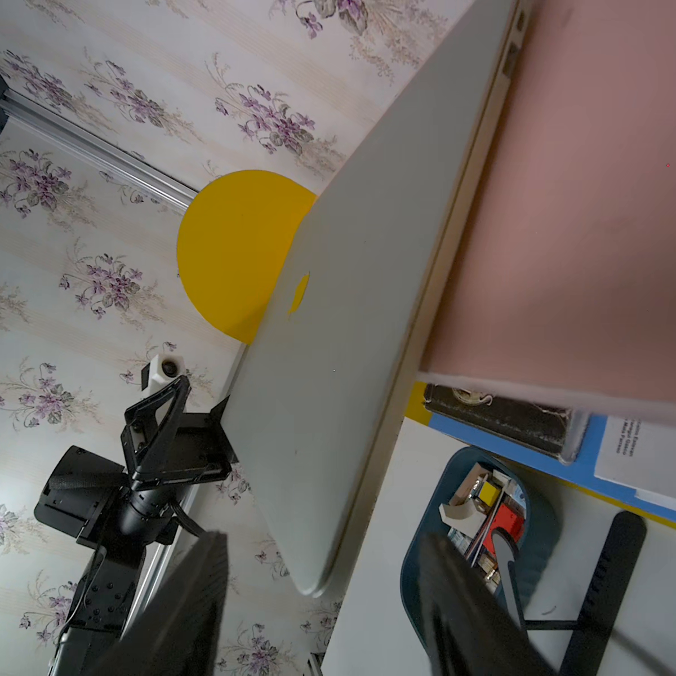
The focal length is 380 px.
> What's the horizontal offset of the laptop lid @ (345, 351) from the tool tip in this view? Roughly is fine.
1 centimeter right
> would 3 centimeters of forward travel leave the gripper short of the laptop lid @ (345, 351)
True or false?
True
